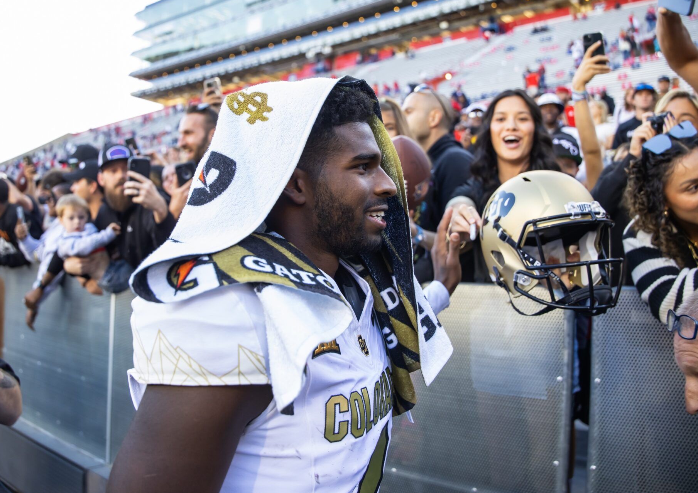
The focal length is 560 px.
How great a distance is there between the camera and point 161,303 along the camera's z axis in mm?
1086

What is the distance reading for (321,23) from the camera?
42.0 metres

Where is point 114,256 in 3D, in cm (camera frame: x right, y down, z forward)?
(-169, 7, 403)

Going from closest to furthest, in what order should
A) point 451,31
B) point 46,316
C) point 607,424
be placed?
point 607,424, point 46,316, point 451,31

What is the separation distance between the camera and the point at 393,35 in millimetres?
37361

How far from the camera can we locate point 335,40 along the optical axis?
131 ft

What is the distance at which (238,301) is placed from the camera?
41.8 inches

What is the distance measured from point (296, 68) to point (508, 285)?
43.9 metres

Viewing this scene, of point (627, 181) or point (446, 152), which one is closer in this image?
point (627, 181)

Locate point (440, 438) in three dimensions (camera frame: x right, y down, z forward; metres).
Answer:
(0.42, 0.88, 2.57)

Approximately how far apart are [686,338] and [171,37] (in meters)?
61.4

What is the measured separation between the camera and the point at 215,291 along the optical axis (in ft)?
3.50

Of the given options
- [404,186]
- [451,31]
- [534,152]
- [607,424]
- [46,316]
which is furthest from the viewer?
[451,31]

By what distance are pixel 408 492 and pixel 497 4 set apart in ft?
112

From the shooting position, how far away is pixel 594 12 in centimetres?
2542

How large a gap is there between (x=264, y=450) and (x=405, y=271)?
27.0 inches

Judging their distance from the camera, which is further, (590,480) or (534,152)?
(534,152)

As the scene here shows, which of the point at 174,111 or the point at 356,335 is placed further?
the point at 174,111

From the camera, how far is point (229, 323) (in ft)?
3.44

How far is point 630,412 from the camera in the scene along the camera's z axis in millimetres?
2183

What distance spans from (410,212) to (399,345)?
1.47 meters

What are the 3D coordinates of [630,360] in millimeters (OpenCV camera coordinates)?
(1090, 443, 2197)

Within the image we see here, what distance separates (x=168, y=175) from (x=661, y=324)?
11.8 feet
